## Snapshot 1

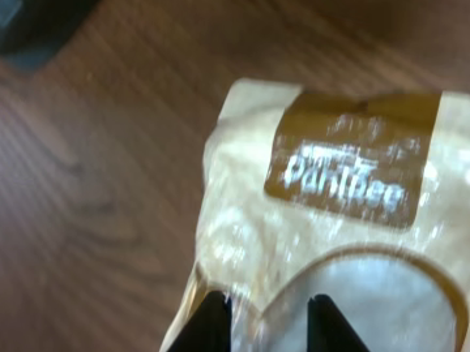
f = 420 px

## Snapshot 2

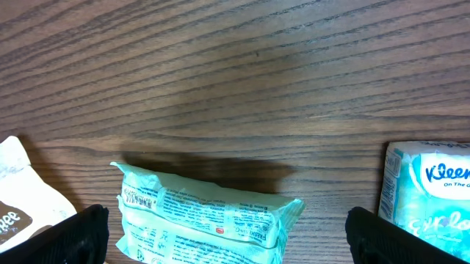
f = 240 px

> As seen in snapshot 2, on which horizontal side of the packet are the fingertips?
right
